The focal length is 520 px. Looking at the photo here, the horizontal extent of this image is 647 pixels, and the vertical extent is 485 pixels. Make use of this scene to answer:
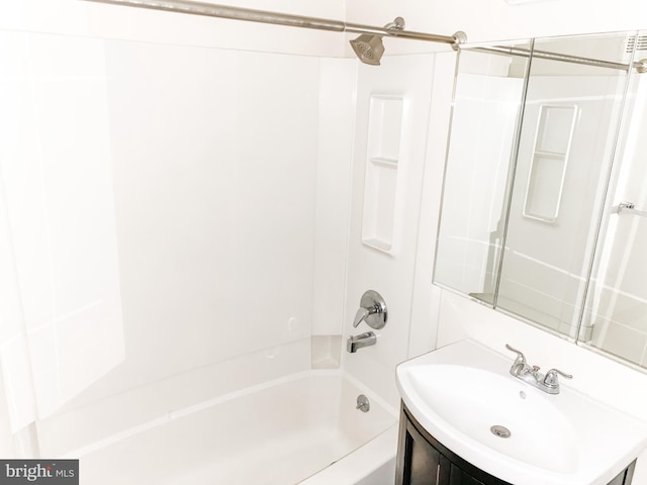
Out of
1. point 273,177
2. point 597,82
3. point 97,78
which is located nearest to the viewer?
point 597,82

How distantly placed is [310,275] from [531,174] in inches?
41.0

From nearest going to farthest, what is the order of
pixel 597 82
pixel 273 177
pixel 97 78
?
pixel 597 82, pixel 97 78, pixel 273 177

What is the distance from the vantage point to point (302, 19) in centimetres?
137

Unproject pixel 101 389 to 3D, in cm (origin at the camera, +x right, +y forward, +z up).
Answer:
(-80, 185, -53)

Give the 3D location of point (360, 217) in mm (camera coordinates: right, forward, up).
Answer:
(151, 2113, 101)

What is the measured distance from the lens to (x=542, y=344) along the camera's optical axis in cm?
150

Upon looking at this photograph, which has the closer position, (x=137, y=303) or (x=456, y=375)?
(x=456, y=375)

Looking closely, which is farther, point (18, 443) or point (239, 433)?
point (239, 433)

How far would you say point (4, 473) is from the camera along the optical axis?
168 cm

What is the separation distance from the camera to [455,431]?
1.24m

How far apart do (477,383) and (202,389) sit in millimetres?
1108

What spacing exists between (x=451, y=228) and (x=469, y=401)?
1.84 feet

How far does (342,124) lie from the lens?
2.09 m

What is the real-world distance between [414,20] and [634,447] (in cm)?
141

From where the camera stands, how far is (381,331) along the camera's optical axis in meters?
2.07

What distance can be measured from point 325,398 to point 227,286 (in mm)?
709

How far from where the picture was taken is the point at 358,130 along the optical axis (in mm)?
2059

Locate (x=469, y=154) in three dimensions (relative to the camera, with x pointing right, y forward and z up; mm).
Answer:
(465, 1646, 282)

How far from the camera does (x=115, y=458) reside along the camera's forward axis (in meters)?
1.91

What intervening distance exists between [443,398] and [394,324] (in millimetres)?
518

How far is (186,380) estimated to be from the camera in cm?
204

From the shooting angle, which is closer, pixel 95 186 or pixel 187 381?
pixel 95 186
